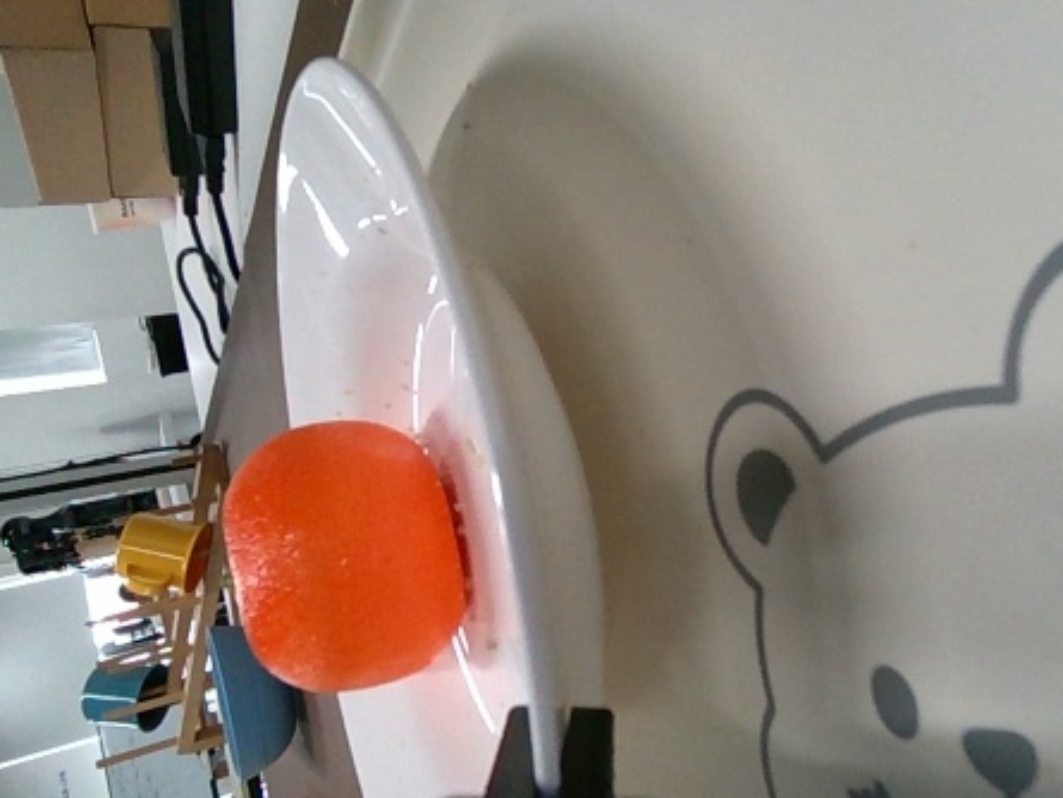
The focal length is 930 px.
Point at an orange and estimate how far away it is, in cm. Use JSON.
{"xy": [338, 510], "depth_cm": 21.9}
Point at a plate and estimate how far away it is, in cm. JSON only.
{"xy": [407, 340], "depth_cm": 25.3}
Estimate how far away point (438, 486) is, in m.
0.241
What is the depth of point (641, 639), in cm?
20.5
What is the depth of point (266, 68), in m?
0.489
